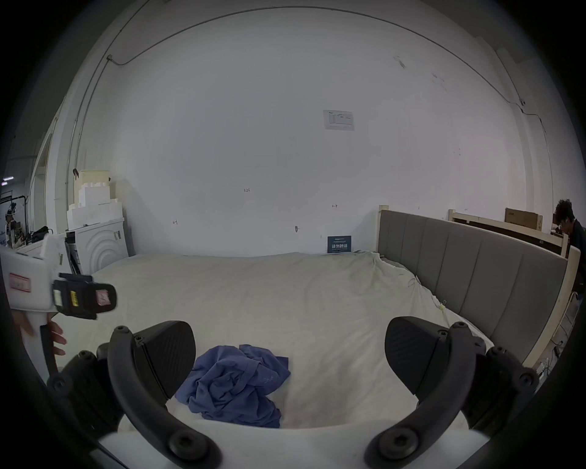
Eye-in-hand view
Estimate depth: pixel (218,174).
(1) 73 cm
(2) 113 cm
2
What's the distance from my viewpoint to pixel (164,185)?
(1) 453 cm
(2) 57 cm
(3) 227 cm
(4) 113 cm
4
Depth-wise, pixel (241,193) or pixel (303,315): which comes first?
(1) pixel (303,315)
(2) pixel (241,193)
1
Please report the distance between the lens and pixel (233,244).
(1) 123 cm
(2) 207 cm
1
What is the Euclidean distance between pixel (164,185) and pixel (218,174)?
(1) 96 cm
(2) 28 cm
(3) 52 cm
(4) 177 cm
3
